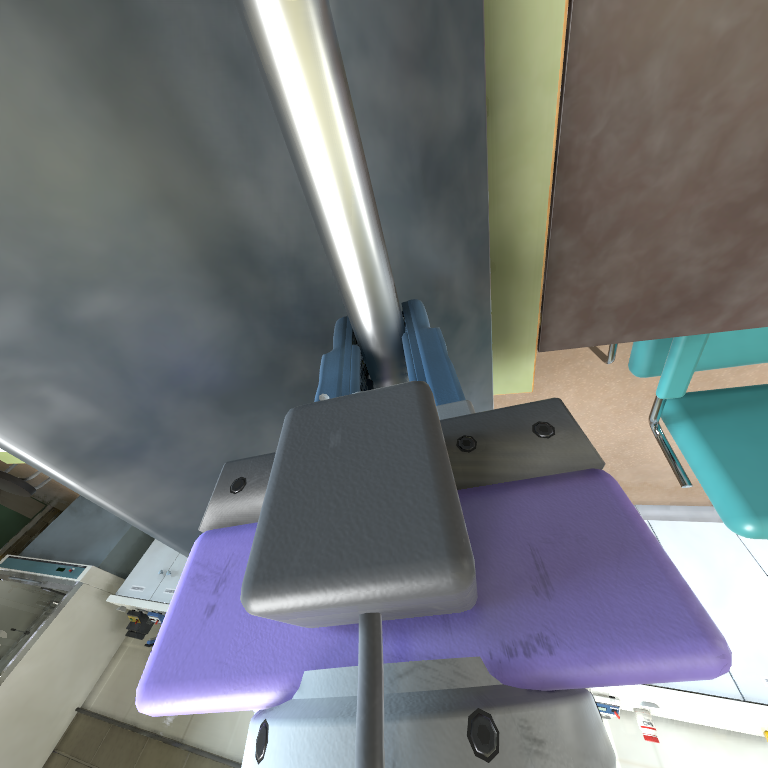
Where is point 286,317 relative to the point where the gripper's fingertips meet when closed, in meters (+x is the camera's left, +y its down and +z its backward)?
(0.054, -0.007, 0.000)

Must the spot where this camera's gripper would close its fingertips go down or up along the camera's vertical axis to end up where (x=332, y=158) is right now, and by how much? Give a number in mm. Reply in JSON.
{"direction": "up", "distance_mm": 39}

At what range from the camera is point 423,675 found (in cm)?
4.0

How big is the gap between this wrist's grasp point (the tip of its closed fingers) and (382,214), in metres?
0.071

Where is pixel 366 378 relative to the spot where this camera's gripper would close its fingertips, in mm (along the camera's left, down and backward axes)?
(9, 27, 13)

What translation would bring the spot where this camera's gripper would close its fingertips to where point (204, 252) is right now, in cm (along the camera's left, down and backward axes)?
(7.9, -2.8, 3.1)

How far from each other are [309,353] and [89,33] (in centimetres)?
13.2

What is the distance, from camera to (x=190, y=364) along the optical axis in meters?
0.137

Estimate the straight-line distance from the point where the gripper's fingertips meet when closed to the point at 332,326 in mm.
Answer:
37

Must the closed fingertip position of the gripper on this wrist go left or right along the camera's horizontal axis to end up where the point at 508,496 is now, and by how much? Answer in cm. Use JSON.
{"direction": "right", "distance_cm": 2.5}

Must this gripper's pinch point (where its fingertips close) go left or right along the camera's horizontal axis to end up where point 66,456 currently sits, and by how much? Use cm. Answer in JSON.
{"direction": "left", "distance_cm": 13.8}

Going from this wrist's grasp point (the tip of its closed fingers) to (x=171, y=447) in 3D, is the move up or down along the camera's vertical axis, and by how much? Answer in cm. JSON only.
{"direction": "down", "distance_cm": 6.3}

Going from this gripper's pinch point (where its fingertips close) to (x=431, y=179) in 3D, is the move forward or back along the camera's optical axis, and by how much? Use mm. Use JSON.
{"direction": "forward", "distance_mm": 21}

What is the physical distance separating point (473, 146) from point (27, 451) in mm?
283

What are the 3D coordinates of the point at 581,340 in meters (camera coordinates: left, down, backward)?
(-0.367, -0.081, -0.525)

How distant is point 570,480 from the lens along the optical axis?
0.056m

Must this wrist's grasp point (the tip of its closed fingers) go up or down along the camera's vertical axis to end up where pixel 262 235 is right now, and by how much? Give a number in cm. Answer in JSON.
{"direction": "up", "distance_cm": 4.1}

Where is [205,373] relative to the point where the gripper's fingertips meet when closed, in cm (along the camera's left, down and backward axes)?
(9.0, 2.4, 1.3)

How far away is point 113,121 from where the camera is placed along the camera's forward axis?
0.317 ft

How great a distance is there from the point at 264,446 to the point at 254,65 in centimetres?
18.0
